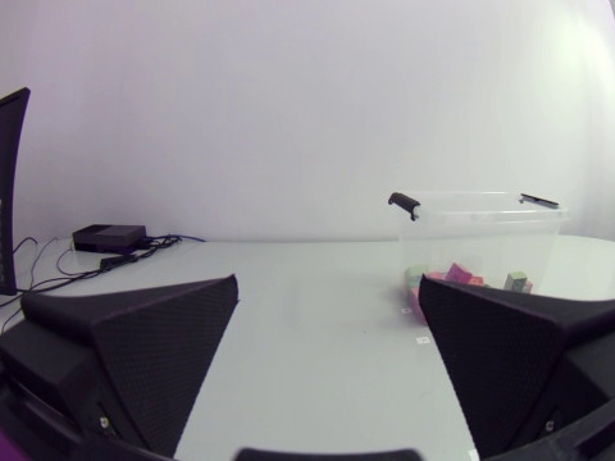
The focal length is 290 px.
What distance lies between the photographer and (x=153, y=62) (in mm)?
681

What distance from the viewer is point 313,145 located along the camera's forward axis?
0.748m

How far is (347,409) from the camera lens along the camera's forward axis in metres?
0.260

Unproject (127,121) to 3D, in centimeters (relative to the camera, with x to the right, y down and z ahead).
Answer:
(-57.1, -32.7, 73.6)

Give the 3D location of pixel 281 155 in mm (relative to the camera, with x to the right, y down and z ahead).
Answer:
(-72, -200, 758)

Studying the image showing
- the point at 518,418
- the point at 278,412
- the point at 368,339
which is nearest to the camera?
the point at 518,418

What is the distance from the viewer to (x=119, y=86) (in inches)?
27.66

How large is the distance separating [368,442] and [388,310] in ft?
0.839

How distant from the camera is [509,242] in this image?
34.0 cm

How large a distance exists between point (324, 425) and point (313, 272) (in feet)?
1.266

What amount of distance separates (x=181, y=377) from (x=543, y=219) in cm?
45.3

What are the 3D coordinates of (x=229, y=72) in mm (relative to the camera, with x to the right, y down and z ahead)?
(-220, -428, 692)

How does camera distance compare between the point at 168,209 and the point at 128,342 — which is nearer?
the point at 128,342

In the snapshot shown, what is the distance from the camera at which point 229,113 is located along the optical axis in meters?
0.728

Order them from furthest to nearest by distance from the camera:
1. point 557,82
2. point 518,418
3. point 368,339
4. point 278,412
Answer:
point 557,82 → point 368,339 → point 278,412 → point 518,418

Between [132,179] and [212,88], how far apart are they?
0.380 metres

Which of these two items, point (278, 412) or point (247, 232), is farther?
point (247, 232)

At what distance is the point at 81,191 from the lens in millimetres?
810

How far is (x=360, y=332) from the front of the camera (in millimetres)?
395

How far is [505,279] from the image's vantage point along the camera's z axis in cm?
36.7

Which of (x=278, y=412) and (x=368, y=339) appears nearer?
(x=278, y=412)

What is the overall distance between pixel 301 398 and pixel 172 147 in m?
0.747

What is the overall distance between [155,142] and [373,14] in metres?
0.732
